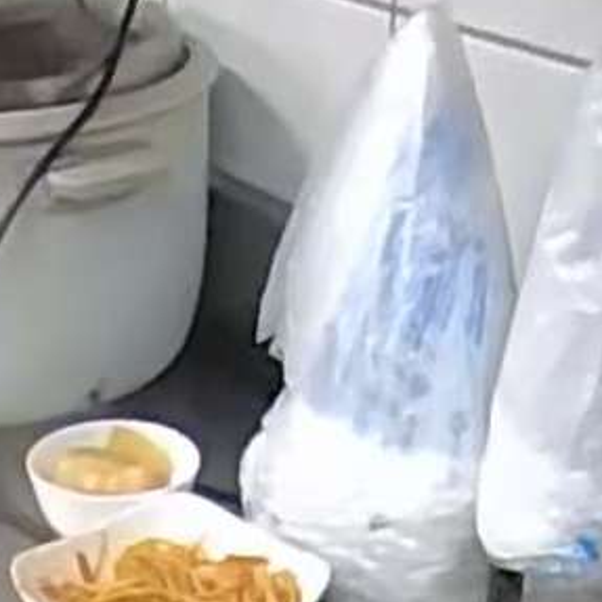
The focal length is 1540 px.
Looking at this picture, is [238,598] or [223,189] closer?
[238,598]

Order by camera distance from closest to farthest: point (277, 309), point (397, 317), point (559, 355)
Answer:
point (559, 355) < point (397, 317) < point (277, 309)

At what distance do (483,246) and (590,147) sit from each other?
14.0 cm

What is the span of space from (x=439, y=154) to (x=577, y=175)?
0.111 meters

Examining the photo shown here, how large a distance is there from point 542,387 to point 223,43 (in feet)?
1.916

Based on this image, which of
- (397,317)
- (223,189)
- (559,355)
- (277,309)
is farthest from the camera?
(223,189)

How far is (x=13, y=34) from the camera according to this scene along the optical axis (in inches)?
41.44

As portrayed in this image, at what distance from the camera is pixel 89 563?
35.30 inches

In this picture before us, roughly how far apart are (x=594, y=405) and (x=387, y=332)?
133 mm

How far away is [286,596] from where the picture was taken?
871 millimetres

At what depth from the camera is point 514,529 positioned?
80.7 cm

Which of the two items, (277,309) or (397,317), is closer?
(397,317)

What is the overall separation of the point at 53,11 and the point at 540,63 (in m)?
0.343

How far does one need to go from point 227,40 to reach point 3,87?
1.057 ft

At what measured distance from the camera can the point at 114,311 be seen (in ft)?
3.515

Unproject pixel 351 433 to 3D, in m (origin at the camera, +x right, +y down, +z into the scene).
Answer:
(0.028, 0.075, 0.872)

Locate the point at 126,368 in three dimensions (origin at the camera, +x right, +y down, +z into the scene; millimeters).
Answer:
(-125, 48, 1106)

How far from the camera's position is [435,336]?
857mm

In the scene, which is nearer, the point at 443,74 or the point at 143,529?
the point at 443,74

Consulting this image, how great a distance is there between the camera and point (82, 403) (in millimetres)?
1103

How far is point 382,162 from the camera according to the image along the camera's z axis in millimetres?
847

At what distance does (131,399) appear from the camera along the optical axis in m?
1.109

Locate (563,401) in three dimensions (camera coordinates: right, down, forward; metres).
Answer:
(0.130, 0.051, 0.784)
